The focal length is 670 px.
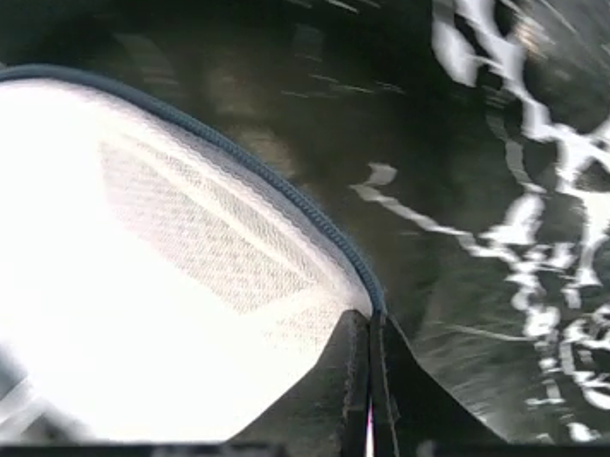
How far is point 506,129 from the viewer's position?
7.09 inches

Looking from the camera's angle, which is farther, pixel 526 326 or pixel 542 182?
pixel 526 326

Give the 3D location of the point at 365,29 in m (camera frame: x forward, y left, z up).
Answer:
(0.176, -0.016, 0.052)

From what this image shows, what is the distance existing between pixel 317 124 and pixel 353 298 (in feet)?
0.19

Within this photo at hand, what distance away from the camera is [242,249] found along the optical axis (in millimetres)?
168

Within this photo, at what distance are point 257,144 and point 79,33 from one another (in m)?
0.06

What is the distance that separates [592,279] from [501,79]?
0.225 feet

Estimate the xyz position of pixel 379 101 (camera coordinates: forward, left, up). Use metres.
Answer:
(0.184, -0.021, 0.035)

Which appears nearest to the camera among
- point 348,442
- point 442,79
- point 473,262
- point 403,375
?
point 348,442

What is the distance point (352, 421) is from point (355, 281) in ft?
0.23

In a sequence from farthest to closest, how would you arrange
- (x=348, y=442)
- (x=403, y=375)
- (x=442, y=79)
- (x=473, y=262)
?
(x=473, y=262), (x=442, y=79), (x=403, y=375), (x=348, y=442)

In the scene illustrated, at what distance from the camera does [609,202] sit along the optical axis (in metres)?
0.18

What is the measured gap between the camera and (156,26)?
18.7cm

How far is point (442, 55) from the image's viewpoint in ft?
0.57

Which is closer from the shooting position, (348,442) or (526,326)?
(348,442)

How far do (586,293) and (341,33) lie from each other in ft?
0.35

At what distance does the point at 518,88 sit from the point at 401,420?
0.12 m

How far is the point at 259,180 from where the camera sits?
161mm

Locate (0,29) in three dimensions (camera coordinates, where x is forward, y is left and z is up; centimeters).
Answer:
(19.6, 8.4, 5.5)

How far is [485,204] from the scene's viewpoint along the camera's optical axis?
191 millimetres

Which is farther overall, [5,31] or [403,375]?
[5,31]

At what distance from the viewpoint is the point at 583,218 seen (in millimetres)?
187

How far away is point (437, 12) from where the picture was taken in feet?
0.56
